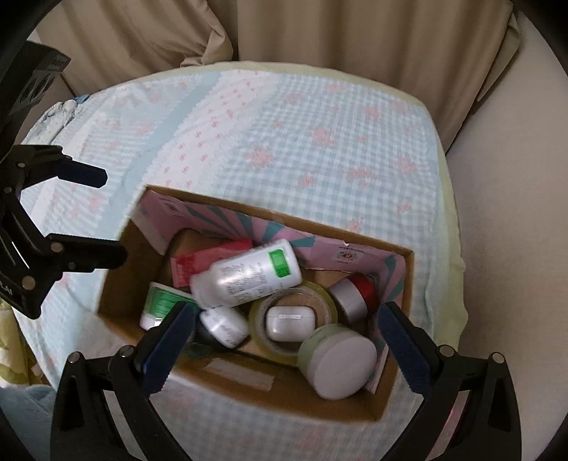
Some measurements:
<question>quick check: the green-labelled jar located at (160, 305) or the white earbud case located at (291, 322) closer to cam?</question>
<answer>The green-labelled jar.</answer>
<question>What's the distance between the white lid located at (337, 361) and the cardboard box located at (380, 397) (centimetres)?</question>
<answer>5.3 centimetres.</answer>
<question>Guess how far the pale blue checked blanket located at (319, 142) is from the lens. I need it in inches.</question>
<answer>13.5 inches.</answer>
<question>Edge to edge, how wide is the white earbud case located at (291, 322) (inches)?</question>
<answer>2.1 inches.</answer>
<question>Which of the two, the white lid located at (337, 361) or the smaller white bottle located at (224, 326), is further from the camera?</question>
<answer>The smaller white bottle.</answer>
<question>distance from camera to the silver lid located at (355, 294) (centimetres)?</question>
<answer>20.6 centimetres.</answer>
